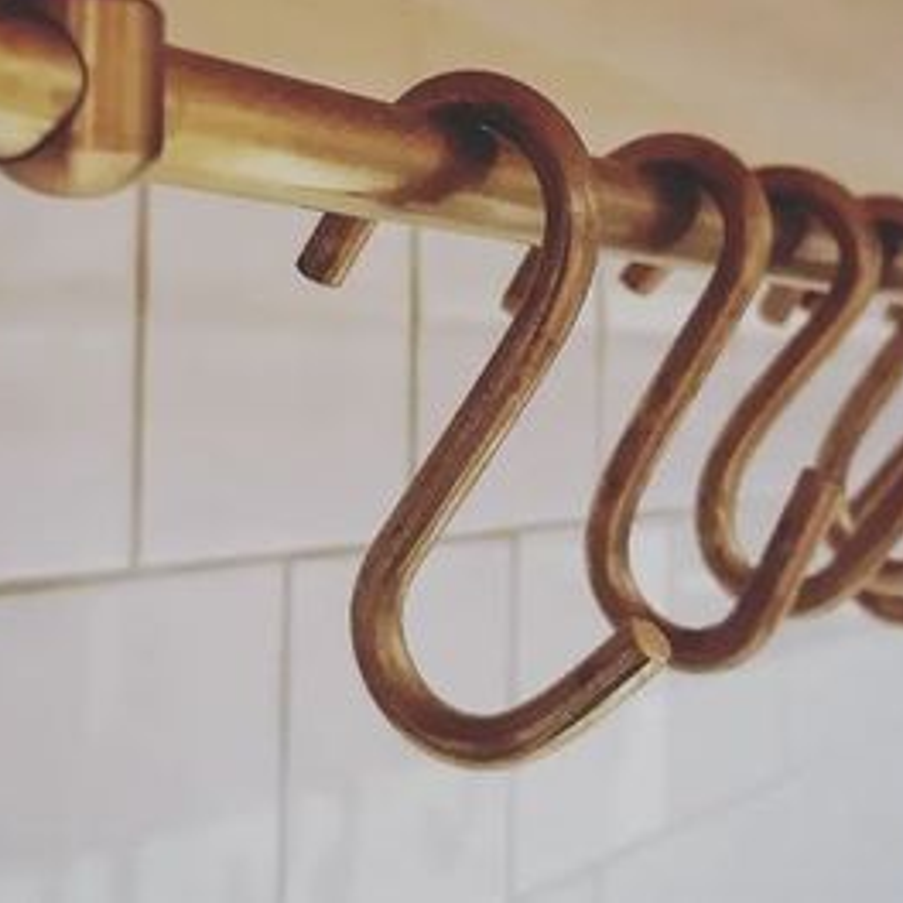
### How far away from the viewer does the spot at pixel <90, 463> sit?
41cm

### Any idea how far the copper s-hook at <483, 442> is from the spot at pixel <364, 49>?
15cm

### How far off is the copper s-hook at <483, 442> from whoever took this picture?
29cm

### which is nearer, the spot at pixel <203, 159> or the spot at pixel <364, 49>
The spot at pixel <203, 159>

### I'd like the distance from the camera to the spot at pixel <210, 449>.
43cm

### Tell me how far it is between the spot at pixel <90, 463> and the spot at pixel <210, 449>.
3cm

